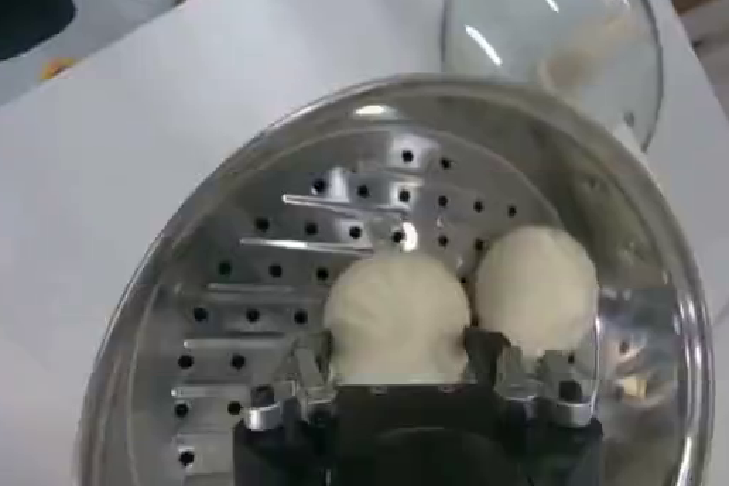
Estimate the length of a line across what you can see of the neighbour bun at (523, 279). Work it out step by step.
Actual size: about 7.0 cm
Edge pixels: (487, 253), (590, 327)
Size in the image = sqrt((590 - 487)^2 + (327 - 253)^2) = 127 px
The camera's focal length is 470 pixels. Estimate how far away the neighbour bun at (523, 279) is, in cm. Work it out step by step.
Depth = focal length * actual size / size in the image = 470 * 7.0 / 127 = 25.9 cm
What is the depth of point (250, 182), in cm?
23.4
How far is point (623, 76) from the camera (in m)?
0.51
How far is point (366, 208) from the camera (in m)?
0.26
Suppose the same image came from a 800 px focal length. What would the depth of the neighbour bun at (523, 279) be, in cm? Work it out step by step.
Depth = focal length * actual size / size in the image = 800 * 7.0 / 127 = 44.1 cm
